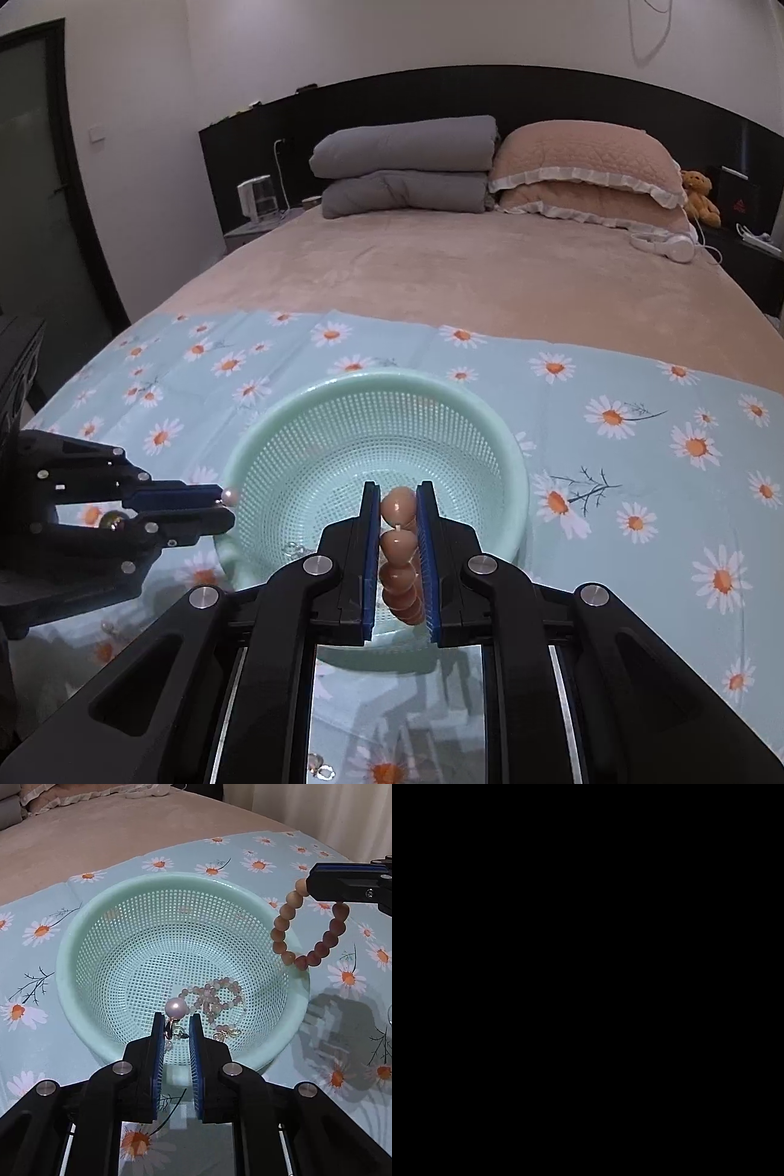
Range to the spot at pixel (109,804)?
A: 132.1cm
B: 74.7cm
B: 74.7cm
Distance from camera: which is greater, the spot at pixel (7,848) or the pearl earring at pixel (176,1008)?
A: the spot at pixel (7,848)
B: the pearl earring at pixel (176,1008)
A: the spot at pixel (7,848)
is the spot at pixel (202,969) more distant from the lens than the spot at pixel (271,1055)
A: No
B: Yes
B: Yes
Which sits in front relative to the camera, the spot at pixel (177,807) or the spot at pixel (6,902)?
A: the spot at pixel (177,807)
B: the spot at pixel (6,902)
B: the spot at pixel (6,902)
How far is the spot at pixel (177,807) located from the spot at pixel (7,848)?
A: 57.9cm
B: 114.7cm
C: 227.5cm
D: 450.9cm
A: 57.9cm
